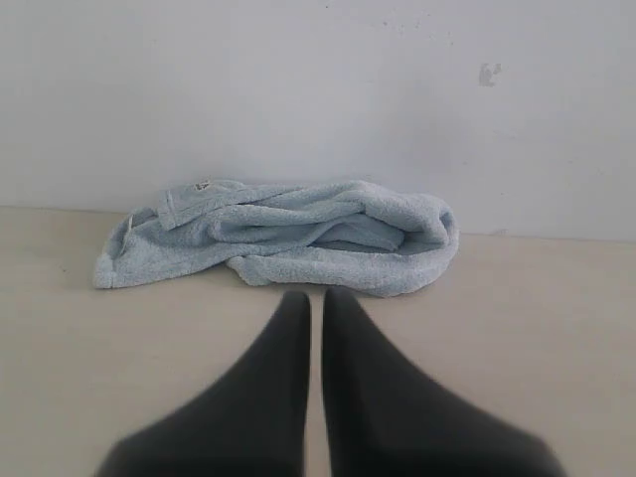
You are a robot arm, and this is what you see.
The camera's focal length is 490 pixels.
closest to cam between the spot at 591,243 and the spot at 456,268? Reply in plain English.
The spot at 456,268 is closer to the camera.
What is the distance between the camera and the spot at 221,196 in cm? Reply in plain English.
61.9 cm.
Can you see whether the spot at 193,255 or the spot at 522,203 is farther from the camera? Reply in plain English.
The spot at 522,203 is the farther one.
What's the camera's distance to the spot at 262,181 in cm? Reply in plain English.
Around 69.0 cm.
